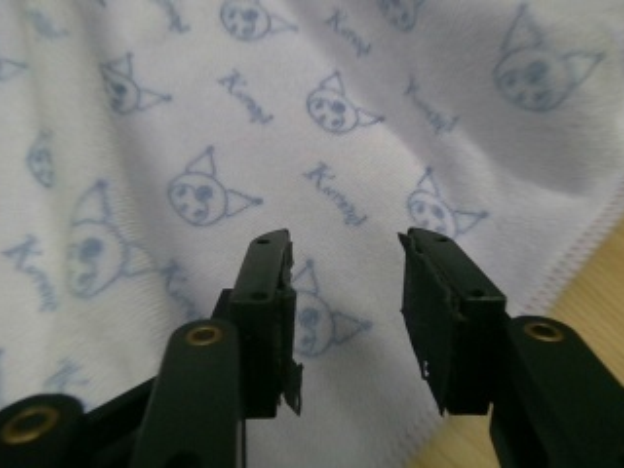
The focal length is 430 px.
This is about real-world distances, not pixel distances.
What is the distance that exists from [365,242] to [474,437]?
72mm

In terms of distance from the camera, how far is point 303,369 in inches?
5.47

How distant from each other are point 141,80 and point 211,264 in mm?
83

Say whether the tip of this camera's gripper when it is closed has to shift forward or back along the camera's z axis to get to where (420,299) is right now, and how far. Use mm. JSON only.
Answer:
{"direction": "back", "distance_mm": 21}

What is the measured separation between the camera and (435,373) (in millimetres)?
83

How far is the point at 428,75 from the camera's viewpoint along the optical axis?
0.581 ft

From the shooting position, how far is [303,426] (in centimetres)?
12.5

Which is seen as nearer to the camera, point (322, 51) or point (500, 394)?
point (500, 394)

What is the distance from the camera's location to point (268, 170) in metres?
0.163

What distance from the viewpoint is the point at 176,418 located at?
0.179 feet

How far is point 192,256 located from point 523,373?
10.6 cm

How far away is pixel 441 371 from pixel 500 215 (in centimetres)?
10.0

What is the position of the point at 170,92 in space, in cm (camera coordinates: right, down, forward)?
(-5.6, -5.6, 16.8)

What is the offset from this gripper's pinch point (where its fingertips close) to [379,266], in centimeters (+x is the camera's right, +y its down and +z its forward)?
(1.5, 0.5, 3.8)

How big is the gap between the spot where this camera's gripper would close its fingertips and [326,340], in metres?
0.042

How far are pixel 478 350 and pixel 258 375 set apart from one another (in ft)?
0.130

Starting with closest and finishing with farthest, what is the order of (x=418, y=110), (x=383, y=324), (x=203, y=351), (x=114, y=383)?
(x=203, y=351) < (x=114, y=383) < (x=383, y=324) < (x=418, y=110)

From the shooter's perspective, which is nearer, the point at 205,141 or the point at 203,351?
the point at 203,351

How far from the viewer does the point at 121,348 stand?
0.379ft

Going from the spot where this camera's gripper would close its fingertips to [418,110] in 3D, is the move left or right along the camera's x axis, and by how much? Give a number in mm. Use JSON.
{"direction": "right", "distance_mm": 35}

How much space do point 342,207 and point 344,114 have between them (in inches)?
1.65

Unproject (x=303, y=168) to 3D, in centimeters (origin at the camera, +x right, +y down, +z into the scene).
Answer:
(-0.3, -2.5, 16.3)

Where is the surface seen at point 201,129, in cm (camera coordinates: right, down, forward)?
(-4.3, -4.1, 16.5)

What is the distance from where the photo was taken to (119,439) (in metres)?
0.065

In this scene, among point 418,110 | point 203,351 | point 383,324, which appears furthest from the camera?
point 418,110

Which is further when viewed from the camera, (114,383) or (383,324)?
(383,324)

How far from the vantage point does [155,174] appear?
155 mm
